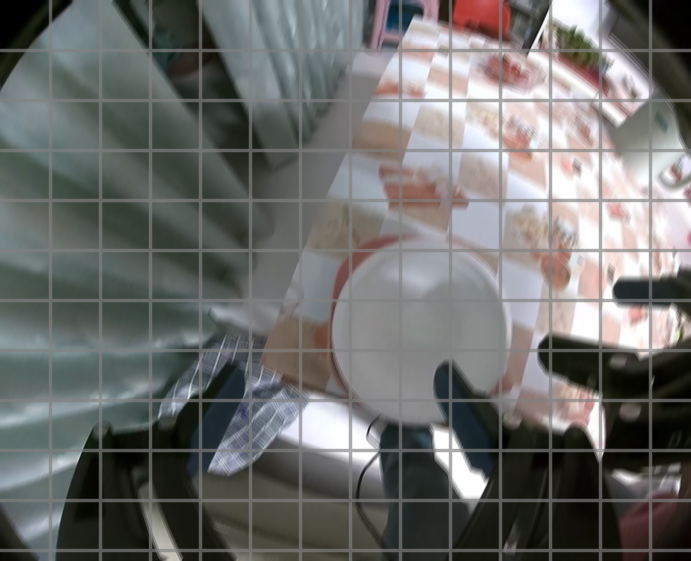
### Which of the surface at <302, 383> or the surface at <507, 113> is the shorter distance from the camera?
the surface at <302, 383>

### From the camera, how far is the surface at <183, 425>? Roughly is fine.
68 millimetres

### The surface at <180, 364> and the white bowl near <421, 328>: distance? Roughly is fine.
652 millimetres

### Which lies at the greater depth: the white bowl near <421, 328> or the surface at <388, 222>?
the surface at <388, 222>

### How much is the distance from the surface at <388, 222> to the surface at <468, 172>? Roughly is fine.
121 millimetres

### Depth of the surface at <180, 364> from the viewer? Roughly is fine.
605 millimetres

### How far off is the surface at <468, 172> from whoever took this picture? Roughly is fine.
257 millimetres

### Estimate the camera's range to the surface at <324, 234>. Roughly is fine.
252 millimetres

